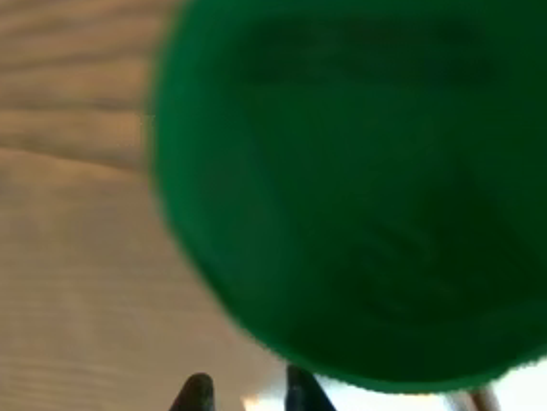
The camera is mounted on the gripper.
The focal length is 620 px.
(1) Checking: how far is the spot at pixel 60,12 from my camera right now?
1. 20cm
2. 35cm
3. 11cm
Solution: 1.
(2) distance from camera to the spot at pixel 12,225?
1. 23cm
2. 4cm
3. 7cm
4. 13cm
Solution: 1.
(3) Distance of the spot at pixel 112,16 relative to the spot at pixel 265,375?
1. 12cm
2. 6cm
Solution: 1.
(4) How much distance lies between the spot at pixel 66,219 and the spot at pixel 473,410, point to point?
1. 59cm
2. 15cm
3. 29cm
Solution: 2.
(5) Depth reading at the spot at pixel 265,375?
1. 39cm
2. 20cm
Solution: 2.
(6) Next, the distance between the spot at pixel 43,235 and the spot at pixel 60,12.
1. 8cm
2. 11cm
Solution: 1.
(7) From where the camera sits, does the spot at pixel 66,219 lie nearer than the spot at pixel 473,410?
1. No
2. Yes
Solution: 1.
